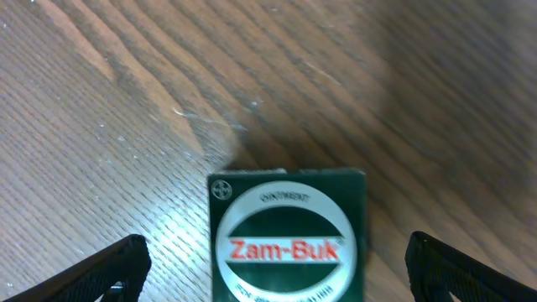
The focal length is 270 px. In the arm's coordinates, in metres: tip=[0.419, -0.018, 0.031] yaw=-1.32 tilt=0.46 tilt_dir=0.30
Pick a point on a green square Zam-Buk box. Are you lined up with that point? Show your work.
Green square Zam-Buk box: pixel (288, 217)
Where the gripper would land: (269, 235)
Offset right in the image ≈ 0.007 m
Offset up in the image ≈ 0.007 m
Image right, in the arm's axes = (cos(yaw), sin(yaw)) = (cos(-1.32), sin(-1.32)) = (0.248, -0.969)
Image up, in the arm's axes = (-sin(yaw), cos(yaw)) = (0.969, 0.248)
Move = offset right × image right + offset up × image up = 0.007 × (0.248, -0.969) + 0.007 × (0.969, 0.248) = (0.009, -0.005) m
New position = tip + move = (0.419, -0.018) + (0.009, -0.005) = (0.428, -0.023) m
Distance to move = √(0.009² + (-0.005)²) = 0.010 m
Lined up (within 0.02 m)? 0.010 < 0.02, so yes
